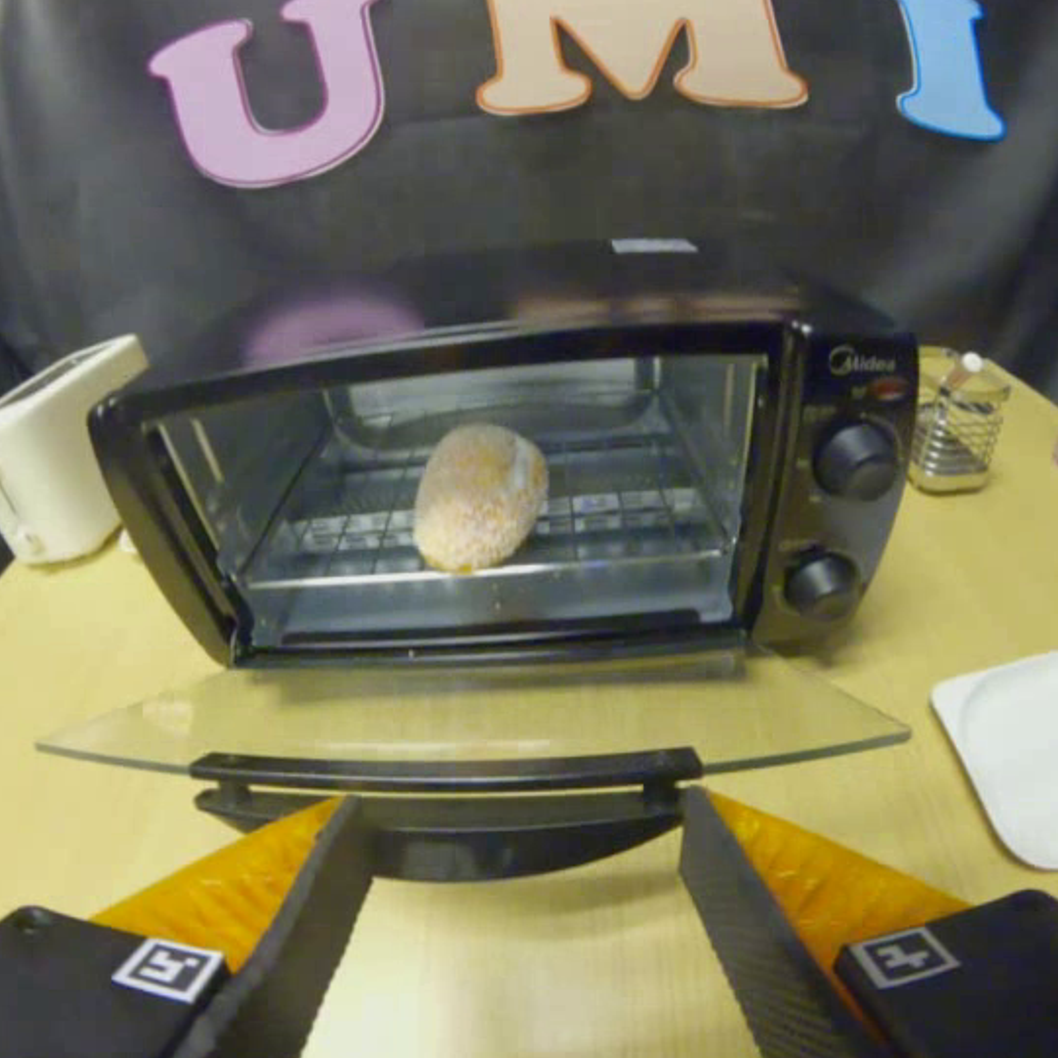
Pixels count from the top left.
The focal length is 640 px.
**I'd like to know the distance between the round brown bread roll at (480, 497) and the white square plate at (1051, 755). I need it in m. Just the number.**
0.340

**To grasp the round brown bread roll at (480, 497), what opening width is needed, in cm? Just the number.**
6.0

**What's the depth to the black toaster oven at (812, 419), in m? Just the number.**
0.228

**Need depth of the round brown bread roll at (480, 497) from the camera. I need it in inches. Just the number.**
11.8

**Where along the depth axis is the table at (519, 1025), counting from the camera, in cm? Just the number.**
19.4

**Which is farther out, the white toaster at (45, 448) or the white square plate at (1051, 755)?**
white toaster

